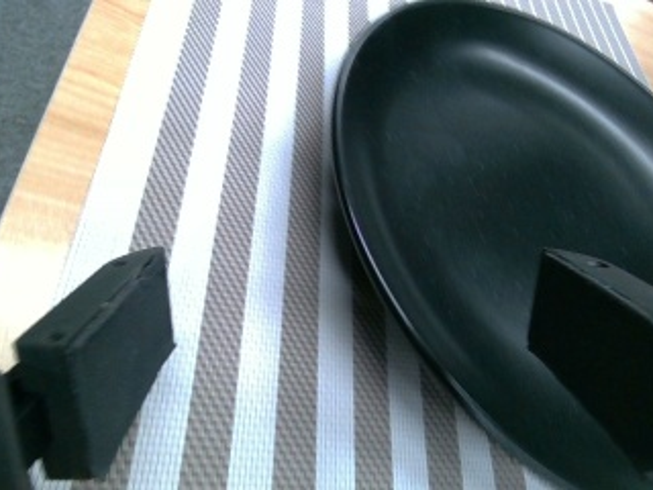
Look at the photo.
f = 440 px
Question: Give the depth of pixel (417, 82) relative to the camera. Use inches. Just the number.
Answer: 7.2

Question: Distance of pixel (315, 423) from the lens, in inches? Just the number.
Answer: 4.7

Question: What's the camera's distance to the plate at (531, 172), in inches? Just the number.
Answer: 7.7

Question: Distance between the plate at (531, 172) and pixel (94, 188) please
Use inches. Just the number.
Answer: 6.8

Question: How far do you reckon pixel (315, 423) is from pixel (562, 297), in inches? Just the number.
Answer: 2.8

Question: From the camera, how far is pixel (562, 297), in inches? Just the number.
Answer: 3.5

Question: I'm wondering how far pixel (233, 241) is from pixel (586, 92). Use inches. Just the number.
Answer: 7.5

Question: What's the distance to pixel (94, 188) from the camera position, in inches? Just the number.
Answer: 5.0

